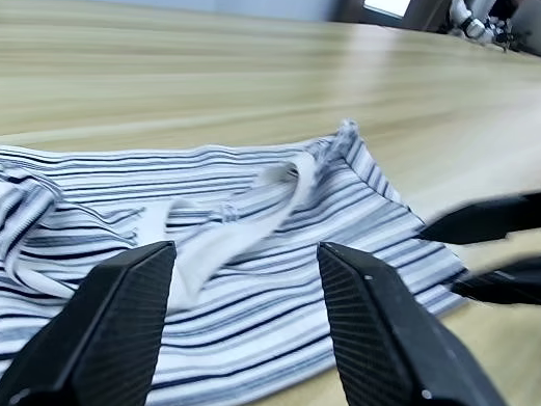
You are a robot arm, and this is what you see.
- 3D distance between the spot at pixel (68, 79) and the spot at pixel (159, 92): 0.101 metres.
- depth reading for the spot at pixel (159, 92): 0.394 metres.
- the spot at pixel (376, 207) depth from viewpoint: 0.283 metres.
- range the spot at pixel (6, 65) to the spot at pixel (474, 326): 0.522 metres.
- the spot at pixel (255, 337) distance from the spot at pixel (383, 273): 0.119 metres.
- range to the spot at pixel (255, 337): 0.168 metres.
